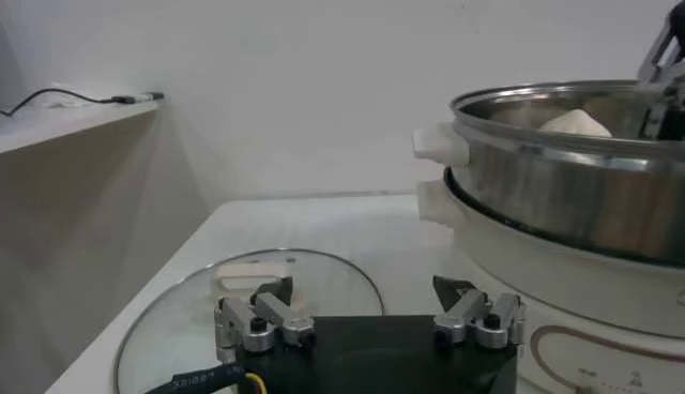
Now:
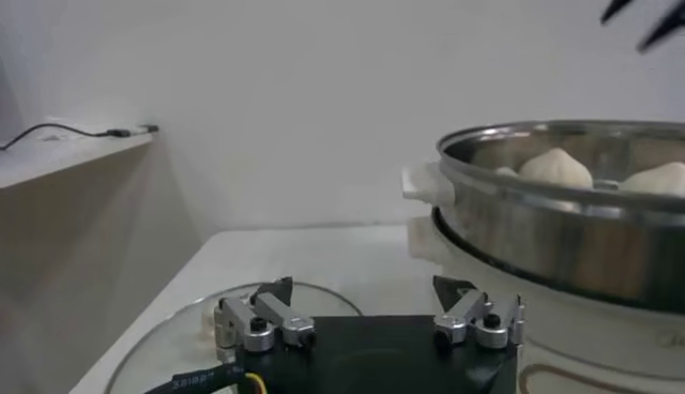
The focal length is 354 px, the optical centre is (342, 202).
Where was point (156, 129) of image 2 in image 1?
[162, 96]
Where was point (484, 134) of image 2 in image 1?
[500, 96]
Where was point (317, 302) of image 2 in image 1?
[327, 272]
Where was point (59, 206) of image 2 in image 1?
[68, 175]
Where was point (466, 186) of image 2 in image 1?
[481, 144]
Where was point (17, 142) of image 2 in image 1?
[22, 108]
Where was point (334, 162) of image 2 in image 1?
[342, 129]
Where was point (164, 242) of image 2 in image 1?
[172, 211]
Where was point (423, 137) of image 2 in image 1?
[434, 103]
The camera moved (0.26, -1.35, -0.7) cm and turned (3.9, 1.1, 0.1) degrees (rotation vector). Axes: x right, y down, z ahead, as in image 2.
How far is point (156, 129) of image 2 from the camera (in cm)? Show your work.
In image 1: (162, 96)
Lens distortion: small
With the camera's turn undone = (162, 96) rotated by (-3.9, -1.1, -0.1) degrees = (157, 121)
Shift in y = 121 - 129 = -8 px, too small to triangulate
Estimated depth ≈ 66.7 cm
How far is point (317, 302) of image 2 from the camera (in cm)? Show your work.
In image 1: (327, 272)
Lens distortion: small
With the camera's turn undone = (327, 272) rotated by (-3.9, -1.1, -0.1) degrees = (320, 298)
Shift in y = 298 - 302 = -4 px, too small to triangulate
Estimated depth ≈ 48.2 cm
